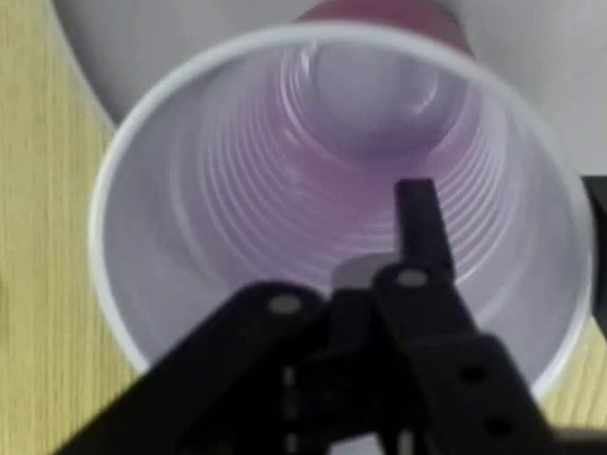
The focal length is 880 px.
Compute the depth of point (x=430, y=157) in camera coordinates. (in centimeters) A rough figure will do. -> Its depth is about 26 cm.
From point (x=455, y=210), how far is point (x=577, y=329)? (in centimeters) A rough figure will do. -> 7 cm
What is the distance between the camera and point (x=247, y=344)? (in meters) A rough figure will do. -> I'd say 0.11 m.
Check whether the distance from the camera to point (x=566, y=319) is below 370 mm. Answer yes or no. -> yes
